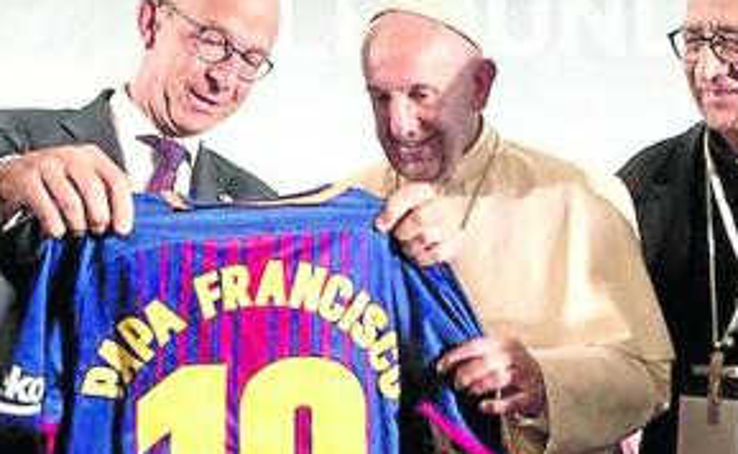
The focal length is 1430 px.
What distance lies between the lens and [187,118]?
96.4 inches

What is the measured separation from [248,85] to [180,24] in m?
0.16

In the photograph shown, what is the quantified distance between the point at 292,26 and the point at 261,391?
894 mm

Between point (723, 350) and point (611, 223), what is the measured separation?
28 centimetres

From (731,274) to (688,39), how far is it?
0.41 m

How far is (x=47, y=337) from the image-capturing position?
6.09ft

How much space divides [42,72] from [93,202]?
81 centimetres

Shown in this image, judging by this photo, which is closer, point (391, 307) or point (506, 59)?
point (391, 307)

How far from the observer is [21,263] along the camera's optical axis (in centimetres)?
207

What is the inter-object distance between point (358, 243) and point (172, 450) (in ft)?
1.21

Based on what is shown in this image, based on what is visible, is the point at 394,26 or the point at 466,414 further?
the point at 394,26

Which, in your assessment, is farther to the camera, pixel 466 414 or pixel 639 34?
pixel 639 34

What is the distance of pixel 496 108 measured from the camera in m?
2.51

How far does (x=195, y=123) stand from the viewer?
2.45 meters

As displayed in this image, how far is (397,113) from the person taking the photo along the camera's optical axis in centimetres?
238

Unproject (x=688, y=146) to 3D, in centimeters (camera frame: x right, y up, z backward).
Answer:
(56, 14, -249)

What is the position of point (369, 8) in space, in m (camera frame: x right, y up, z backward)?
(0.00, 0.39, -2.58)

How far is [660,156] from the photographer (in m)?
2.50

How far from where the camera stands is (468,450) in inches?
76.4

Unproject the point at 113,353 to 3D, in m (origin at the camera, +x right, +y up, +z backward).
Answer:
(-0.33, -0.17, -1.87)

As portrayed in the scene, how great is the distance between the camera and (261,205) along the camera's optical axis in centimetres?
193
